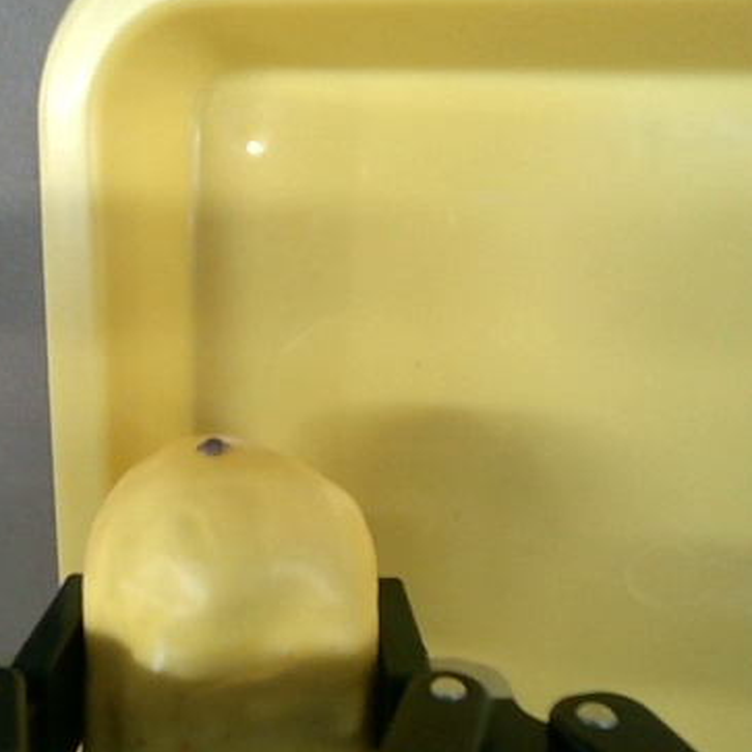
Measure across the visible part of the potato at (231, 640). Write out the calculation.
Real size: about 4.7 cm
Endpoints: (84, 633), (378, 648)
Size in the image = sqrt((378 - 84)^2 + (648 - 633)^2) = 294 px
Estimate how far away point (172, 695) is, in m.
0.116
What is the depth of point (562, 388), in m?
0.188
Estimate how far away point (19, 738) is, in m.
0.100
